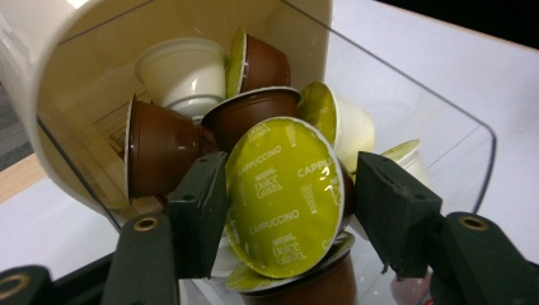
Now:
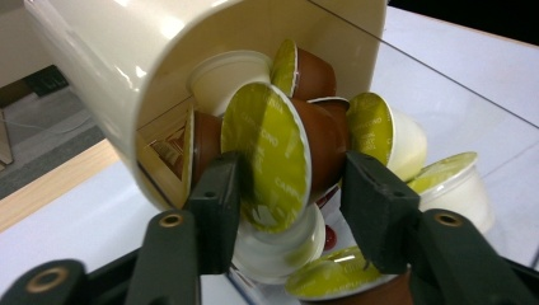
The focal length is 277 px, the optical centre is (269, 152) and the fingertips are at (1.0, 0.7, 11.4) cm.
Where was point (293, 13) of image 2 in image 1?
[246, 1]
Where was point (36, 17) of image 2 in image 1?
out of view
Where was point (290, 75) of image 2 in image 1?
[239, 64]
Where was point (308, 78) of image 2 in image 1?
[258, 68]
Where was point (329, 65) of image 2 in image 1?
[284, 55]
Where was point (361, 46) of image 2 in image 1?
[317, 36]
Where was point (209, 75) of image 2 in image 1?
[157, 63]
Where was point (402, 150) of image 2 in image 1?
[347, 140]
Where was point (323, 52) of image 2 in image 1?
[277, 41]
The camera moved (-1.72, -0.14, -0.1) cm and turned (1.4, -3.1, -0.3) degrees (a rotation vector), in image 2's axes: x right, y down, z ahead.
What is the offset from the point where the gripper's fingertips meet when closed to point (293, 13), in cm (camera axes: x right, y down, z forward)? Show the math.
Same point in image 1: (246, 1)
Lens distortion: small
Without the rotation = (246, 1) rotated by (-1.4, 3.1, 0.3) degrees = (262, 10)
Parallax in x = 262 - 293 = -31 px
Pixels from centre = 262 - 269 = -7 px
Depth = (focal length * move right - pixels from centre * move ahead) / parallax = (277 * (-1.72) - (-7) * (-0.1)) / (-31) = (-476.44 - 0.7) / (-31) = -477.14 / (-31) = 15.4 cm
Right of the camera = (x - centre x) * depth / focal length = (293 - 269) * 15.4 / 277 = 1.3 cm
Down from the camera = (y - centre y) * depth / focal length = (13 - 152) * 15.4 / 277 = -7.7 cm
Offset = (right, down, depth) - fingertips = (1.3, -7.7, 15.4) - (1.0, 0.7, 11.4) = (0.3, -8.4, 4.0) cm
Between the fingers? no
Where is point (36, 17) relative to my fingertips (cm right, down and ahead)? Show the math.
Same point in image 1: out of view, so can't triangulate
Depth ≈ 13.5 cm
Right of the camera ≈ -11.5 cm
Down from the camera ≈ -6.7 cm
Offset = (right, down, depth) - fingertips = (-11.5, -6.7, 13.5) - (1.0, 0.7, 11.4) = (-12.5, -7.4, 2.1) cm
Between the fingers? no
